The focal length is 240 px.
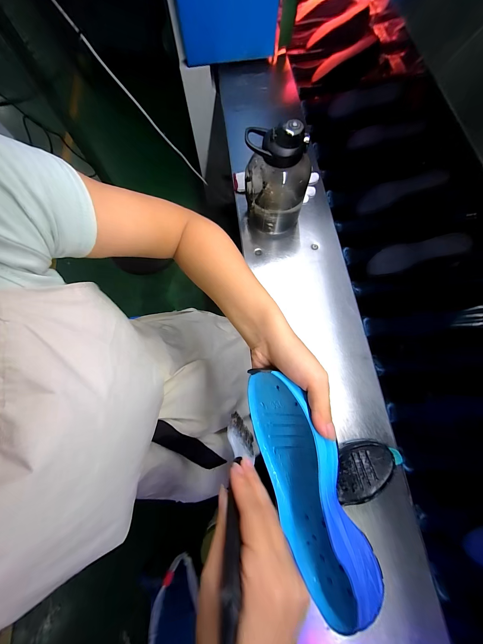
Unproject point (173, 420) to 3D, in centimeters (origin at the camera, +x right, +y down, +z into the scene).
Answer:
(-9.8, 14.2, 34.5)

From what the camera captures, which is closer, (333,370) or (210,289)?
(210,289)

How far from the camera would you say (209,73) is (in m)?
0.711

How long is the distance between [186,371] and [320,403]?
0.237m

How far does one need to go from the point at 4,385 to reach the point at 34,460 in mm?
45

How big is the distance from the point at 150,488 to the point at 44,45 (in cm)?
102.4

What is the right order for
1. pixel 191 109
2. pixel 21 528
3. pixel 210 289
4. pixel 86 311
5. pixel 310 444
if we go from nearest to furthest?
pixel 21 528
pixel 86 311
pixel 310 444
pixel 210 289
pixel 191 109

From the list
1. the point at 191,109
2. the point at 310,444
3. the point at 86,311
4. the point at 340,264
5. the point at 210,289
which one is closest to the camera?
the point at 86,311

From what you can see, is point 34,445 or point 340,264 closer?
point 34,445

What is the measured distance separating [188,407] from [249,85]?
90.8 centimetres

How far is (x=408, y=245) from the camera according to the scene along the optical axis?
0.582 meters

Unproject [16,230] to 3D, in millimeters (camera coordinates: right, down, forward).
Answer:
(-140, -57, 145)

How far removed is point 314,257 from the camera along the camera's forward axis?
57.1cm

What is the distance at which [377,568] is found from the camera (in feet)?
0.705

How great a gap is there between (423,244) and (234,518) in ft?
2.177

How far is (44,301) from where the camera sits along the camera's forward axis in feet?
0.541

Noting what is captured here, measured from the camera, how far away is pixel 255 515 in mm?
171

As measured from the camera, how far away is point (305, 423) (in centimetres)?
23.5

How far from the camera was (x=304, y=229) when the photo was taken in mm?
595

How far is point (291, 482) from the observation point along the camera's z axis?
10.28 inches

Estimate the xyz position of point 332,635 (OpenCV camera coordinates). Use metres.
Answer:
(0.145, 0.499, 0.395)

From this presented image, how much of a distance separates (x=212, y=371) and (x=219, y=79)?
854mm

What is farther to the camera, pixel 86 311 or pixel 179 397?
pixel 179 397
